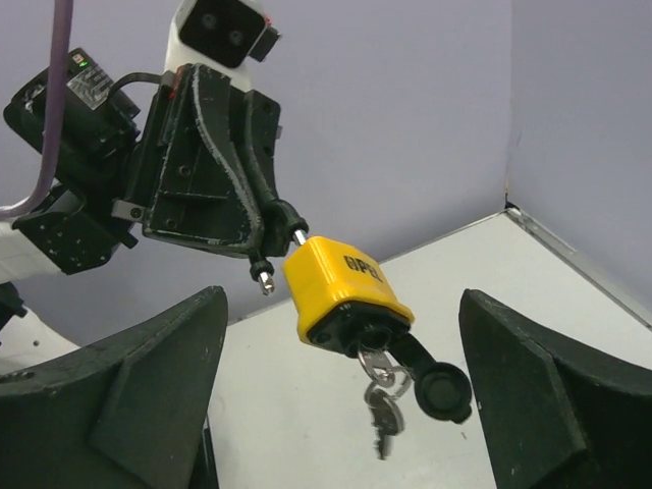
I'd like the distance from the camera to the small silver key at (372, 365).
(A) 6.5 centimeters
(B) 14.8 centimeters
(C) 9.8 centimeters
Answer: B
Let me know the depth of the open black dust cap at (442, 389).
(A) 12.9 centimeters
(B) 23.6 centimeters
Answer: A
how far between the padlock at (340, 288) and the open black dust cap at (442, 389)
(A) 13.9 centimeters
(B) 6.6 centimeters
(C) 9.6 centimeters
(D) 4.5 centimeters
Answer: D
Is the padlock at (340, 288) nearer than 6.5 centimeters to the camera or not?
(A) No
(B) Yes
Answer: A
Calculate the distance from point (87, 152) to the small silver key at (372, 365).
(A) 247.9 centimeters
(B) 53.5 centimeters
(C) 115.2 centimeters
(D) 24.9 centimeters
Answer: D
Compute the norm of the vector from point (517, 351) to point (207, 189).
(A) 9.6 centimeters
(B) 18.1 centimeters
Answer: B
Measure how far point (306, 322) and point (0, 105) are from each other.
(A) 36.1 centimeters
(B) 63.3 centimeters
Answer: B
